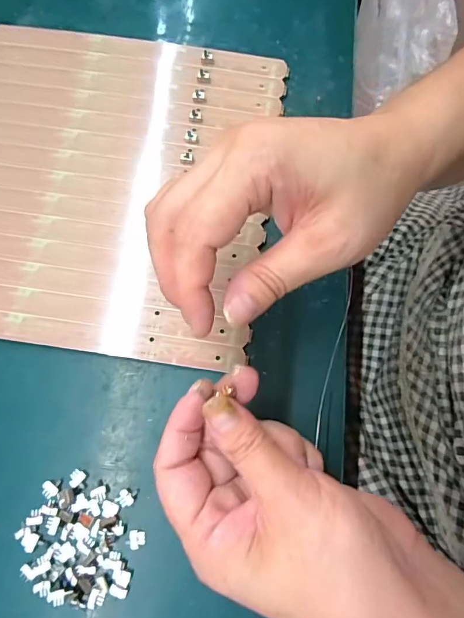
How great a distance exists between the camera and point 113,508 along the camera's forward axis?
0.25 meters

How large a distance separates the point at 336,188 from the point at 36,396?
21.6 centimetres

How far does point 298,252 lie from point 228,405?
7.2cm

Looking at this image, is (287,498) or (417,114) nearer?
(287,498)

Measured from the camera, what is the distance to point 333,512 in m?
0.16

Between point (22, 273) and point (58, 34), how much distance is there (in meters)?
0.19

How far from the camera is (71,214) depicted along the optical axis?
11.62 inches

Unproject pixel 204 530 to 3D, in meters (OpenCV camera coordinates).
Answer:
(-0.011, 0.090, 0.177)

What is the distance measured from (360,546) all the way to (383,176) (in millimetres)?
141

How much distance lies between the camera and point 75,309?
0.28 meters

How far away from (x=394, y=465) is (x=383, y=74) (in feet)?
1.88

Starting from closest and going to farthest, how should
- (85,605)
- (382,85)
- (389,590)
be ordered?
(389,590), (85,605), (382,85)

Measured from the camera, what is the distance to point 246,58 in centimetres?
33.1

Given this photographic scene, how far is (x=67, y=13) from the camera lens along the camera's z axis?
1.149ft

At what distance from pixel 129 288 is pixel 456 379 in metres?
0.20

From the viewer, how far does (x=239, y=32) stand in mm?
343

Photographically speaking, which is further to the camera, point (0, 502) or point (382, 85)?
point (382, 85)

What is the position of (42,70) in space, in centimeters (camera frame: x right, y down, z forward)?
(-14.2, -17.9, 32.7)

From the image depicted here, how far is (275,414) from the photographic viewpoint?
294mm

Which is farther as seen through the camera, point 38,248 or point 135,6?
point 135,6

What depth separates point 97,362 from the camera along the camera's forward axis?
0.27 m

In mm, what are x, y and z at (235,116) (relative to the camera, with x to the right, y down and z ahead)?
(2, -140, 317)

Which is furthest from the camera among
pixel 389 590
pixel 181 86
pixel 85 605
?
pixel 181 86
